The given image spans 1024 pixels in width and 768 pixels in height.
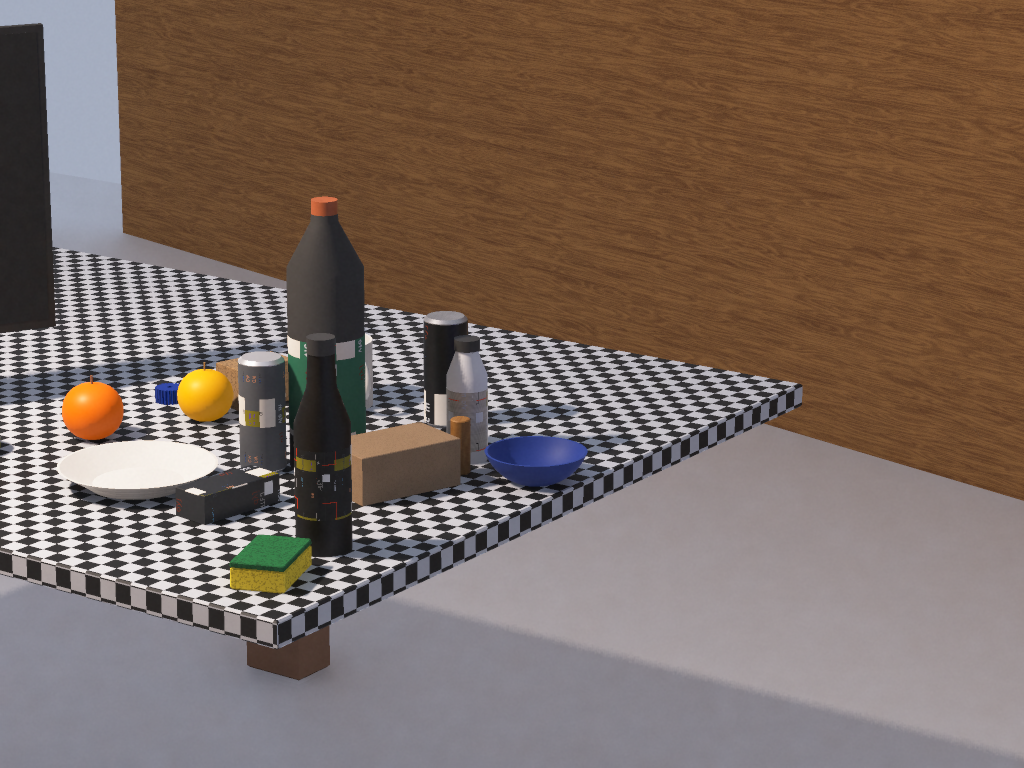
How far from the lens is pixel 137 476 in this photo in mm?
3315

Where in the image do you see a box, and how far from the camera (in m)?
[227,494], 3.179 m

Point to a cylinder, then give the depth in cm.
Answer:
(464,434), 332.2 cm

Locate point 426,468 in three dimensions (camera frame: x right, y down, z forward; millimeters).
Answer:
(-95, 94, 3266)

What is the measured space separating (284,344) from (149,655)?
63.13 inches

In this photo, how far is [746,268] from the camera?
6.71m

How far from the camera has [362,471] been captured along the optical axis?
3215mm

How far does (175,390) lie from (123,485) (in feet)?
1.10

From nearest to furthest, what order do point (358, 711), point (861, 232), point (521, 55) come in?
1. point (358, 711)
2. point (861, 232)
3. point (521, 55)

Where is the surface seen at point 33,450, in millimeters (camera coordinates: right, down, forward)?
(-560, 78, 3423)

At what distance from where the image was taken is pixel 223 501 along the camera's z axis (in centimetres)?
317.6

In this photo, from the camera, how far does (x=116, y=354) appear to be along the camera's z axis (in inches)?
150.74

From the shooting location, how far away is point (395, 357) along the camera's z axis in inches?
150.30

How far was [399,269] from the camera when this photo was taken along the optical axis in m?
7.67

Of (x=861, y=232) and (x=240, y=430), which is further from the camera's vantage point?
(x=861, y=232)

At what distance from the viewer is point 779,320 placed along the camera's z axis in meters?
6.66

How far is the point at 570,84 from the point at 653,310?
0.58 metres

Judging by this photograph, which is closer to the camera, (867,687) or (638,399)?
(638,399)

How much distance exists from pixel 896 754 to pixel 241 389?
1960 millimetres
